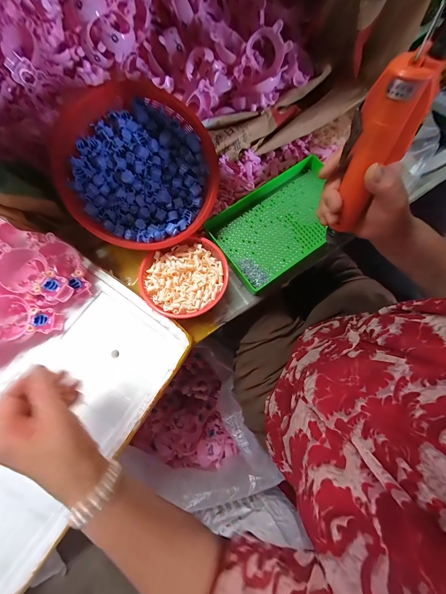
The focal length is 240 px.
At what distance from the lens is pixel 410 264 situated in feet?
1.074

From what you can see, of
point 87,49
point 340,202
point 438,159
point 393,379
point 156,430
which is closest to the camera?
point 393,379

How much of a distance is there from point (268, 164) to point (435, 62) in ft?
1.028

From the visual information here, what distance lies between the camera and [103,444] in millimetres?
331

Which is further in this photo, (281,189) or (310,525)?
(281,189)

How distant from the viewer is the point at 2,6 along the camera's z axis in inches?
13.74

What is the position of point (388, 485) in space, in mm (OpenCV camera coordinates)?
(111, 126, 163)

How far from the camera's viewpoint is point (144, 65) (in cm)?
43.7

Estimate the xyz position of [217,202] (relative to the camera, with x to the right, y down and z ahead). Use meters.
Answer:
(-0.009, -0.159, 0.408)

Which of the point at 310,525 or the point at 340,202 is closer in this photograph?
the point at 310,525

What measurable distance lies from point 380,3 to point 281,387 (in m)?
0.586

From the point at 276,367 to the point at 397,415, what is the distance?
0.828ft

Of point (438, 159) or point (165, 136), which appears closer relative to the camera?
point (165, 136)

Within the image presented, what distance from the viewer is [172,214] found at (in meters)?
0.387

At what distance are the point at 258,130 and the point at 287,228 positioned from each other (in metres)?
0.179

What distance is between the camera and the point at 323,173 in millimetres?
265

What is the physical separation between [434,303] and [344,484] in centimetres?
21.7

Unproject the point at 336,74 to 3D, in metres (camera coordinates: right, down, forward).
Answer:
(0.194, -0.379, 0.415)

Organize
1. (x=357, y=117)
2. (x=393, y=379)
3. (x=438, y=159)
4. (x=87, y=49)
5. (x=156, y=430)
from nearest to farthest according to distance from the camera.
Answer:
(x=357, y=117) → (x=393, y=379) → (x=87, y=49) → (x=438, y=159) → (x=156, y=430)

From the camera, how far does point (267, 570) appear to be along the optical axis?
0.222 meters

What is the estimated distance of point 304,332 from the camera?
1.548 ft

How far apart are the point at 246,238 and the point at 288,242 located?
7.5 cm

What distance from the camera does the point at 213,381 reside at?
2.303 ft
